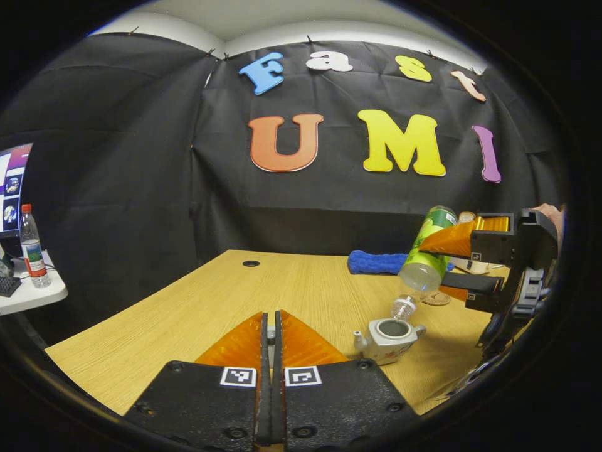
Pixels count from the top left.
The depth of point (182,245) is 78.5 centimeters.
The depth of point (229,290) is 41.8 centimeters.
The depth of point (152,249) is 65.0 centimeters.
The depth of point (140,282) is 59.5 centimeters.
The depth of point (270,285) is 46.9 centimeters.
